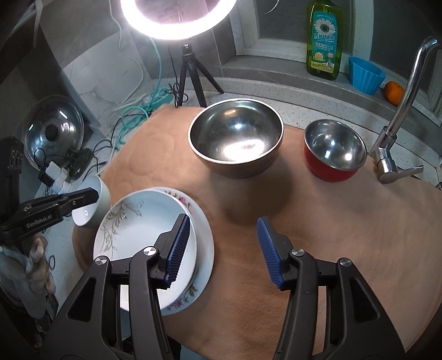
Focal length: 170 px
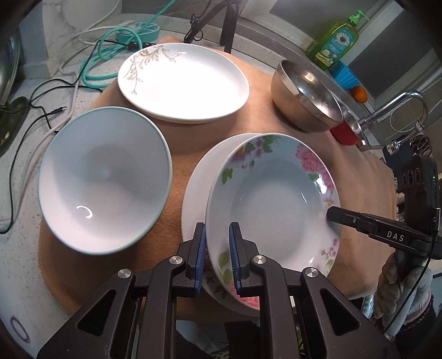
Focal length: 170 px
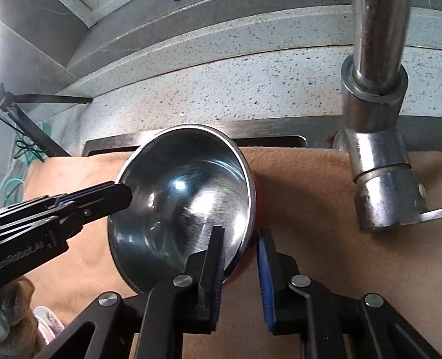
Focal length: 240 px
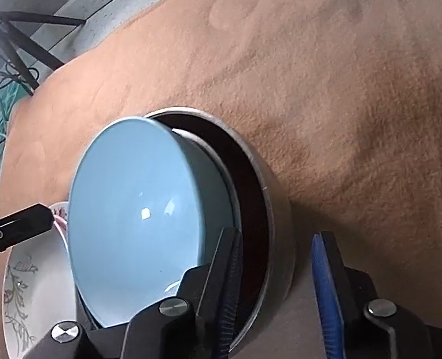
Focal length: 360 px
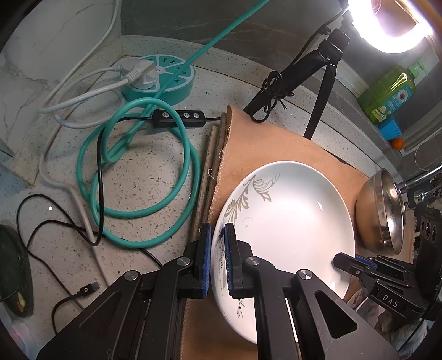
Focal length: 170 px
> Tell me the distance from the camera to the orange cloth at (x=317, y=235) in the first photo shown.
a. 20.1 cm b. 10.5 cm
a
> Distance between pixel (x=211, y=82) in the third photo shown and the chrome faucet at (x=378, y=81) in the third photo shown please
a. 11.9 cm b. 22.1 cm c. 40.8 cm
b
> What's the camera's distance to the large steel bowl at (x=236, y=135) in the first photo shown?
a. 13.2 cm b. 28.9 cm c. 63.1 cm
b
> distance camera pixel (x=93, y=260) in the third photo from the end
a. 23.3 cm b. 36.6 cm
a
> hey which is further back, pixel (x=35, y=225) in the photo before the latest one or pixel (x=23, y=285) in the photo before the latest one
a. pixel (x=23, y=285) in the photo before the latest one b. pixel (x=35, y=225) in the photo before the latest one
a
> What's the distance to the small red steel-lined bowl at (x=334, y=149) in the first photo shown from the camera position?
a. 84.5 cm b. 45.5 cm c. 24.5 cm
c
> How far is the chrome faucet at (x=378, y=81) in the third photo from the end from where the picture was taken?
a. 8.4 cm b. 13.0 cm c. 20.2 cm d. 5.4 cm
a
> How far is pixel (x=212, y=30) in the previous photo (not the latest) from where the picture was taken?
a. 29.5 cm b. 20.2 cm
a
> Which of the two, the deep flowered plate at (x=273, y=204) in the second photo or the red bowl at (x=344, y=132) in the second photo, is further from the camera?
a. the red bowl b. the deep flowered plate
a
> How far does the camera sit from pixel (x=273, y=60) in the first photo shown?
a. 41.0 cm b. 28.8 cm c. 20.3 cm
a
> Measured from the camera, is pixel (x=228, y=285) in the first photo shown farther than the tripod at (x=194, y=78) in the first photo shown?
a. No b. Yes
a
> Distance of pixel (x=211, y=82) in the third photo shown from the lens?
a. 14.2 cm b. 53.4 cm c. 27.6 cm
c
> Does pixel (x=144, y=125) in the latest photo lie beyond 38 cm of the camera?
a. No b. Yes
a
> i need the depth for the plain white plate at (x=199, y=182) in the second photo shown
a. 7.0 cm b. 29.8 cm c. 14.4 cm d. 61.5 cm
c
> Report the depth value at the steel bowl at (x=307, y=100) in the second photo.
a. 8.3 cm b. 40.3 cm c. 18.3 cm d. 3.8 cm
c
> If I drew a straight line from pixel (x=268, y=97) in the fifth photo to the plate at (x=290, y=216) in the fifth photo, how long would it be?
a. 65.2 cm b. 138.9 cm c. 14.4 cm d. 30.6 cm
c
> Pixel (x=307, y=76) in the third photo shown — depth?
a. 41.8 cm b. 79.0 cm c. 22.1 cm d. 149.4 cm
c
